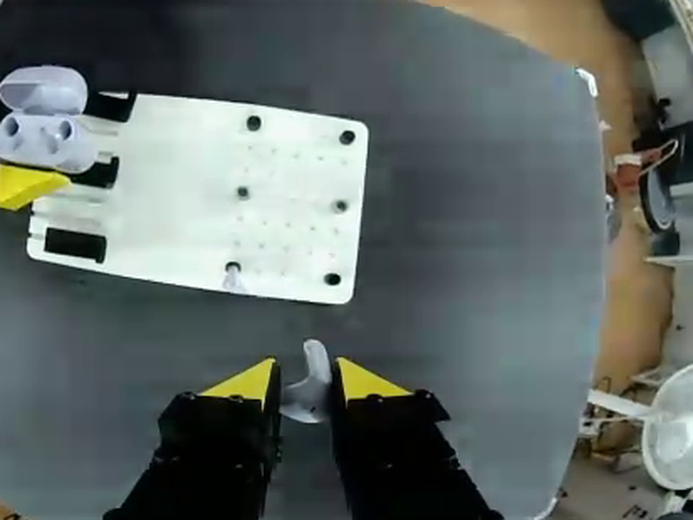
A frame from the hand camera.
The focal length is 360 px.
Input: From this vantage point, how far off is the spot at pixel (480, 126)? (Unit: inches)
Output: approximately 13.6 inches
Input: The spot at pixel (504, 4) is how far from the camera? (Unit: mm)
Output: approximately 1273 millimetres
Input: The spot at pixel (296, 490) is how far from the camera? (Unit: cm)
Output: approximately 29.3 centimetres
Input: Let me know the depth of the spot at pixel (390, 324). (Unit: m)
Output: approximately 0.315 metres
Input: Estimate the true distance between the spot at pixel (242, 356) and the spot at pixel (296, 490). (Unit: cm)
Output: approximately 15.2 centimetres
